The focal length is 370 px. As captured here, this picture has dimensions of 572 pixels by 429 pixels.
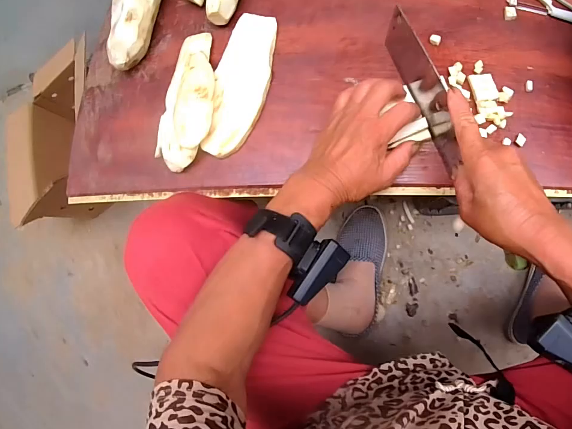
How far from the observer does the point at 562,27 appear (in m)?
0.359

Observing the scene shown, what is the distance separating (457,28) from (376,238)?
1.187 feet

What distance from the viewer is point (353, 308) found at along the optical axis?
54.4 centimetres

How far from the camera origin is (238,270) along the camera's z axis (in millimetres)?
296

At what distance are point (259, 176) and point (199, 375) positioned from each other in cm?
23.2

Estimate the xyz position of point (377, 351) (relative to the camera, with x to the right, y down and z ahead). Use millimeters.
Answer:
(158, 254, 636)

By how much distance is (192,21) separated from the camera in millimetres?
455

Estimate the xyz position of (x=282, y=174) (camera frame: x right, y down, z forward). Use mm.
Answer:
(-5, -44, 410)

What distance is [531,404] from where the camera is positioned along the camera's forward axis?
0.953 feet

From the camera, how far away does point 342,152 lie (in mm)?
343

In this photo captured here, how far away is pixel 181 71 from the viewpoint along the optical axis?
0.423 m

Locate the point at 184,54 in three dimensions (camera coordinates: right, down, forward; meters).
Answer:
(-0.143, -0.196, 0.430)

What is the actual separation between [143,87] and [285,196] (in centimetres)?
28.4

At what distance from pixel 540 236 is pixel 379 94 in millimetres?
203

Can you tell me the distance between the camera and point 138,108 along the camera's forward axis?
461 mm

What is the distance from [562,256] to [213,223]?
298mm

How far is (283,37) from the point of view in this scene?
16.76 inches
